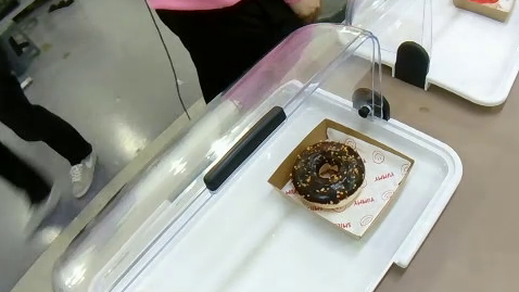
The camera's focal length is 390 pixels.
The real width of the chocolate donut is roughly 9 cm.
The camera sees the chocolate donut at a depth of 49 cm.
